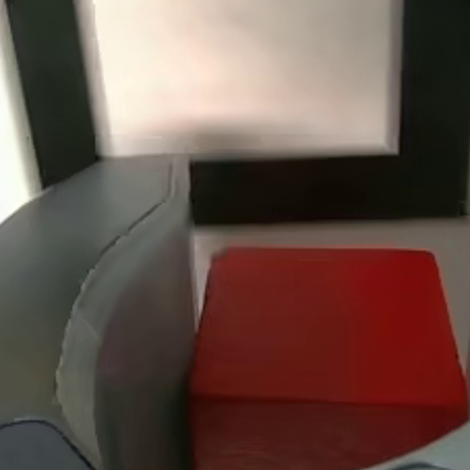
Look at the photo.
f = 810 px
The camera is 16.2 cm above the work surface.
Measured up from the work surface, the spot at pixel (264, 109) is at 0.0 cm.
